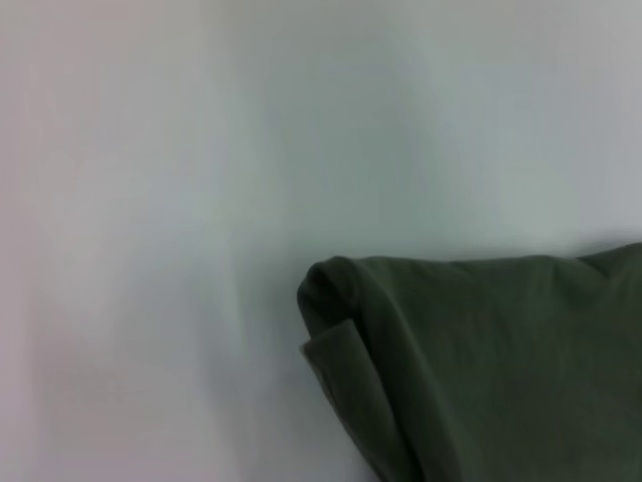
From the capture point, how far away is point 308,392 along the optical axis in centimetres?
28.1

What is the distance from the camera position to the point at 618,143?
437mm

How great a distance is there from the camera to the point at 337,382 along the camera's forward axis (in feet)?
0.930

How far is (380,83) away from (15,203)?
0.209 m

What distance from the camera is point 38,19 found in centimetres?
28.6

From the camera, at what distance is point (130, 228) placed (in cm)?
27.3

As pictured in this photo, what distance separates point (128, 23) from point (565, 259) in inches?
10.91

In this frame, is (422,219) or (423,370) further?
(422,219)

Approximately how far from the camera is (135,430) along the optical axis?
248 mm

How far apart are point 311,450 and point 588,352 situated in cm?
17.9

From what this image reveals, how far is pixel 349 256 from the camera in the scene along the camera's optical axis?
0.314 m

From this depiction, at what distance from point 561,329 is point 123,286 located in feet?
0.784

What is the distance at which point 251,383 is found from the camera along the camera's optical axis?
272 mm

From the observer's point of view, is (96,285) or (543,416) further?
(543,416)

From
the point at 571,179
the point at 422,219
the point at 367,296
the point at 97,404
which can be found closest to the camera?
the point at 97,404

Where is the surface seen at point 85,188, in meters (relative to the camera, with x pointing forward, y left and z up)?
(0.271, 0.101, 0.025)

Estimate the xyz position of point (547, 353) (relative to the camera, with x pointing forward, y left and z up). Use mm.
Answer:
(336, -127, -59)

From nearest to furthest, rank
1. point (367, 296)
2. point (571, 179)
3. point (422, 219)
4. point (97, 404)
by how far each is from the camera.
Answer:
point (97, 404), point (367, 296), point (422, 219), point (571, 179)

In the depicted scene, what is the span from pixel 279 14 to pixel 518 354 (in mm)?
228

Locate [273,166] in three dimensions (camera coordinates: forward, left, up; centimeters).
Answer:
(31.3, 2.1, 4.1)

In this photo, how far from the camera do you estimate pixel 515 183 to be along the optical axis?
1.249 feet

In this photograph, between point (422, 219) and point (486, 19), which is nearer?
point (422, 219)

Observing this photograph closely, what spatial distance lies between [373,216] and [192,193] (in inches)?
3.86
